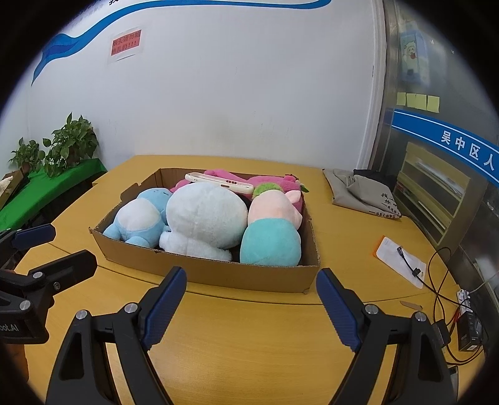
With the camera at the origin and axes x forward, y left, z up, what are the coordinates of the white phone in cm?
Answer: 40.2, 2.3, 5.8
